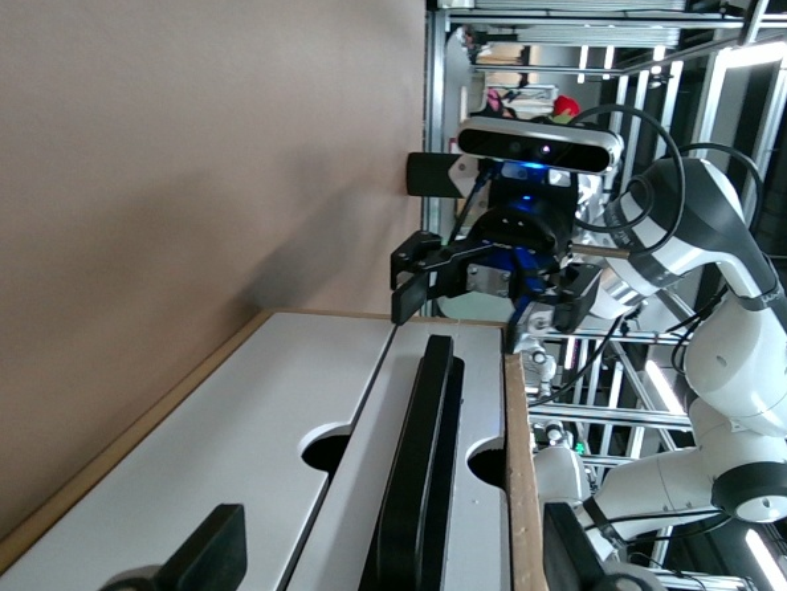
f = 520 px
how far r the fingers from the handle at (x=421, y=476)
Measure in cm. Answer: 3.5
